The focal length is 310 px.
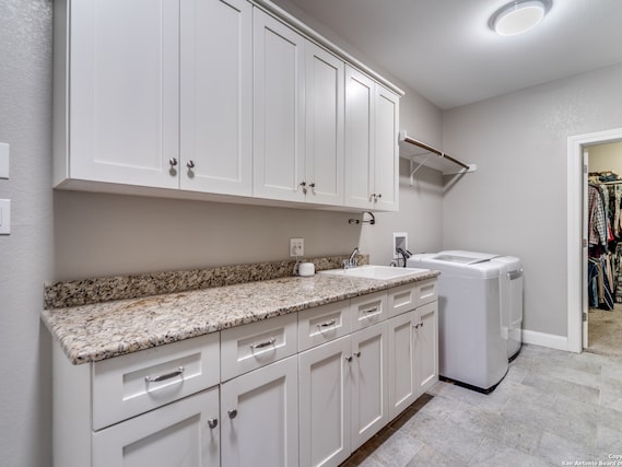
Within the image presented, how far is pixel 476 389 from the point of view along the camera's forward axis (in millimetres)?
2275

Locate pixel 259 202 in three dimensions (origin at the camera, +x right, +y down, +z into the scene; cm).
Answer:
(-27, -16, 162)

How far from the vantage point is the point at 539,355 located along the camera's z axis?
2.87 metres

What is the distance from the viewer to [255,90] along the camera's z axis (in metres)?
1.38

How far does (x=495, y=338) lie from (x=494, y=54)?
2.25 meters

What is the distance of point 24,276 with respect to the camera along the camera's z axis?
1045 mm

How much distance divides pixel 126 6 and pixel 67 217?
0.76m

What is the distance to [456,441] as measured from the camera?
5.65ft

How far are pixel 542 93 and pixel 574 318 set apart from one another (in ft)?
7.10

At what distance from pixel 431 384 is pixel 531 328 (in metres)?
1.79

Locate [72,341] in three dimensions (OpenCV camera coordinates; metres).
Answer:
(-0.60, 0.27, 0.76)

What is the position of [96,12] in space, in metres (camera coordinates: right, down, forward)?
(-0.67, -0.69, 0.95)

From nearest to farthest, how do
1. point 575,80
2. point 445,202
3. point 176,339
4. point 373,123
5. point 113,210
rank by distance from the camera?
point 176,339 < point 113,210 < point 373,123 < point 575,80 < point 445,202

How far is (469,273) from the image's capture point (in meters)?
2.27

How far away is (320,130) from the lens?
172 cm

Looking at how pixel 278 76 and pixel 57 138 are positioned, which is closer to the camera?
pixel 57 138

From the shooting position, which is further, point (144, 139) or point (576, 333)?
point (576, 333)

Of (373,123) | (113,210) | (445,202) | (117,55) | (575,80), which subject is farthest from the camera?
(445,202)

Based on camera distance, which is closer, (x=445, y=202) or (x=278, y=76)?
(x=278, y=76)

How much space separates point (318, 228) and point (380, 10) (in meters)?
1.48

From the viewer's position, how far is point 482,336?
7.26ft

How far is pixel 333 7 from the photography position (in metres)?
2.00

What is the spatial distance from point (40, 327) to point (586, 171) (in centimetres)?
415
